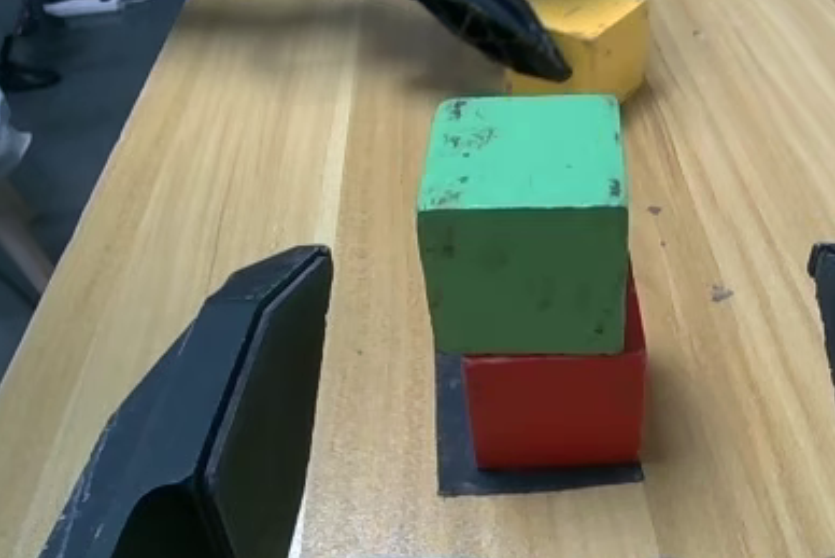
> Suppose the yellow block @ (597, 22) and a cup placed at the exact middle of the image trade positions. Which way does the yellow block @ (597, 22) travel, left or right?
left
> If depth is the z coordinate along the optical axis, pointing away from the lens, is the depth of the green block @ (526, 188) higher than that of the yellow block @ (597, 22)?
no
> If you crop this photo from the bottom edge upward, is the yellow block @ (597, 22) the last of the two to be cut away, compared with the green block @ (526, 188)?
yes
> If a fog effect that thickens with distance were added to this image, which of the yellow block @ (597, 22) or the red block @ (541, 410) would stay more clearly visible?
the red block
